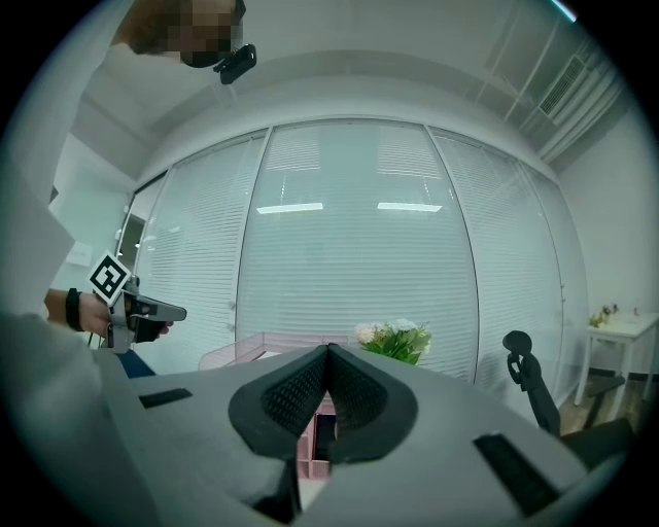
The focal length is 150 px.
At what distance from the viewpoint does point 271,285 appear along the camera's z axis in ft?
2.034

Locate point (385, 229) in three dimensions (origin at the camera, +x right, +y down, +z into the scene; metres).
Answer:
(0.241, -0.149, 0.643)

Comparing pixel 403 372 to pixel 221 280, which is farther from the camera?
pixel 221 280

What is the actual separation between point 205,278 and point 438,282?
1.078 metres

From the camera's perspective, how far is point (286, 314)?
0.588 meters

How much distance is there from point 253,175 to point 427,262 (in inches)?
39.42

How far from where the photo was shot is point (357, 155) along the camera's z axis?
757mm

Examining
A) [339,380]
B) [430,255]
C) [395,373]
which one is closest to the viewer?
[395,373]

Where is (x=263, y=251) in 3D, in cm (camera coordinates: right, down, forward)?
(-29.6, -5.2, 65.9)

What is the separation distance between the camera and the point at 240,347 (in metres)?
0.380

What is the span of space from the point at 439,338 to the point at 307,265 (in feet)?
2.043

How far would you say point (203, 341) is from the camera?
582 millimetres

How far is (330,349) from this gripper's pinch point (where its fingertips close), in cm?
1.3

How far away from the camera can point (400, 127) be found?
818 millimetres

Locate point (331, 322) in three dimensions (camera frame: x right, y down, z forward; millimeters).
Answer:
(5, 226, 570)

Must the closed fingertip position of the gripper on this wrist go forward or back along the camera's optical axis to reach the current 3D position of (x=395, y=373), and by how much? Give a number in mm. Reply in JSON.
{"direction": "back", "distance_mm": 34}

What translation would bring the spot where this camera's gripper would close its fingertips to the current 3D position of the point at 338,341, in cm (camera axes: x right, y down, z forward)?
(3.7, 22.7, 41.7)

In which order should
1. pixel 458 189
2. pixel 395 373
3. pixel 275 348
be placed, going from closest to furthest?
pixel 395 373 < pixel 275 348 < pixel 458 189

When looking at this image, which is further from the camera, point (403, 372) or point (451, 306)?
point (451, 306)

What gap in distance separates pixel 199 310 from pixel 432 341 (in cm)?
106.7

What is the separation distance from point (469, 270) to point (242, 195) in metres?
1.201

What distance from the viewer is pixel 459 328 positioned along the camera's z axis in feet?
1.702

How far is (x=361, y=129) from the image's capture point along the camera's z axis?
0.823m

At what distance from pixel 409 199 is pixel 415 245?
9.43 inches

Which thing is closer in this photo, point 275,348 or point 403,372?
point 403,372

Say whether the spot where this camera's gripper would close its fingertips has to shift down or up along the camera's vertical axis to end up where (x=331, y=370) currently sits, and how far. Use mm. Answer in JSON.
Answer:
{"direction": "down", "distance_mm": 27}

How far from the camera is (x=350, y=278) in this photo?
1.982 feet
